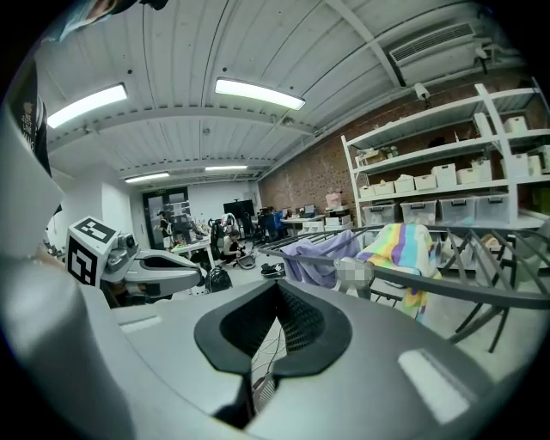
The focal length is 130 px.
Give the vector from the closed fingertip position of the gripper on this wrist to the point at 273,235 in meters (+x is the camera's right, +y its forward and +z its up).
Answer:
(-0.078, 2.874, -0.357)

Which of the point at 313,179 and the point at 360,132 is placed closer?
the point at 360,132

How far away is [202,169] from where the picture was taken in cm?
391.4

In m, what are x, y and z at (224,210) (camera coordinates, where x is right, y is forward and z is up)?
(-2.096, 4.954, 0.254)

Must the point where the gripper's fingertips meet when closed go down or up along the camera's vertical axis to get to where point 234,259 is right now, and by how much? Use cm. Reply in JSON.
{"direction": "down", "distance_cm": 93.1}

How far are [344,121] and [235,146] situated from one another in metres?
2.606

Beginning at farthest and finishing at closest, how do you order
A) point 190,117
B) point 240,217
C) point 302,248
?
point 240,217
point 190,117
point 302,248

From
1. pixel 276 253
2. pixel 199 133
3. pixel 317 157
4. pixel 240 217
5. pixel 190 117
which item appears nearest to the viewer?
pixel 276 253

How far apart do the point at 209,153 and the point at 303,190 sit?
9.110 feet

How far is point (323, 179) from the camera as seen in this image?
9.482 ft

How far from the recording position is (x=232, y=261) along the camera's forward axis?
2828 millimetres

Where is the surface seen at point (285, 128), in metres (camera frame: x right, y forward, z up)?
(0.168, 2.330, 1.800)

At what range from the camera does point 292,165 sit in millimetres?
3711

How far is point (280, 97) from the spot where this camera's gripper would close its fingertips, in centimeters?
199.9

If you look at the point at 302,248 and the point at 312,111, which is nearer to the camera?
the point at 302,248

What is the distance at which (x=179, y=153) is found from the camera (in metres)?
2.577

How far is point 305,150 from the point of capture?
10.415 ft

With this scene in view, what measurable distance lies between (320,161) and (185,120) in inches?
114.43

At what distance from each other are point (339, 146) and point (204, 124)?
8.850 feet

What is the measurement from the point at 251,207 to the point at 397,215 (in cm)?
493.9

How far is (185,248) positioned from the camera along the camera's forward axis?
1.640m

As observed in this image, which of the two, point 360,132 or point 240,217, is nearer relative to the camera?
point 360,132

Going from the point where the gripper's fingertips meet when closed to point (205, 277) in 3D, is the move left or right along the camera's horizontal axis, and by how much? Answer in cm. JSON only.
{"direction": "left", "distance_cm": 98.0}

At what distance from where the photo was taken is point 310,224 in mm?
2523

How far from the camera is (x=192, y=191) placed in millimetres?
4382

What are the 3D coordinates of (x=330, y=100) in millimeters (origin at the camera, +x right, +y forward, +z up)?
(971, 1808, 2135)

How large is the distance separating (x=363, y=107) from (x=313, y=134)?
1.276 m
